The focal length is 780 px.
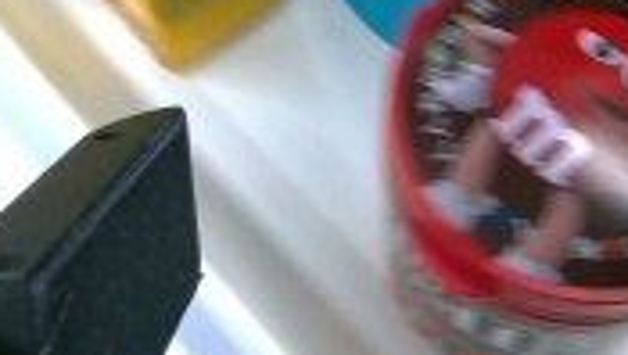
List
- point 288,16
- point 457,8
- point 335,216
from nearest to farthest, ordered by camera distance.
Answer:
1. point 457,8
2. point 335,216
3. point 288,16

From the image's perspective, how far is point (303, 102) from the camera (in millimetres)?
214

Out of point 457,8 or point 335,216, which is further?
point 335,216

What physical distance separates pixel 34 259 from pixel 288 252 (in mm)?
133

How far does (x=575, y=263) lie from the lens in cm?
11.5

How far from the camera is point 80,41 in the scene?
0.732ft

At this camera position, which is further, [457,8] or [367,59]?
[367,59]

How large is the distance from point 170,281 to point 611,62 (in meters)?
0.08

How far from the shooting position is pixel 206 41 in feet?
0.70

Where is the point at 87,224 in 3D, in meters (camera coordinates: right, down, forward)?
(-0.020, 0.004, 0.074)

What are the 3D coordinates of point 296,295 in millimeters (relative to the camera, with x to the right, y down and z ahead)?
(-4, 28, 194)

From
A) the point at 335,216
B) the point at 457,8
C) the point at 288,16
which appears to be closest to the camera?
the point at 457,8

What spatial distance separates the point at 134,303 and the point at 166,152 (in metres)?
0.02

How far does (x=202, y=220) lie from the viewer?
0.669ft

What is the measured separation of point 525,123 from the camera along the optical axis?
0.12 metres

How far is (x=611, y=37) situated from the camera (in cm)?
12.8

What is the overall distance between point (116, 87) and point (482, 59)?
0.12m

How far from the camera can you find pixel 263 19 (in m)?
0.22

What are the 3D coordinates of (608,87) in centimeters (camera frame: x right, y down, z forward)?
(4.9, -1.5, 12.4)

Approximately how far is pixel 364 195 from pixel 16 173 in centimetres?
8.9

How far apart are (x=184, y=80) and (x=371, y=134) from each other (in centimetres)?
5.3

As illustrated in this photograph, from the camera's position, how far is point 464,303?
0.436ft
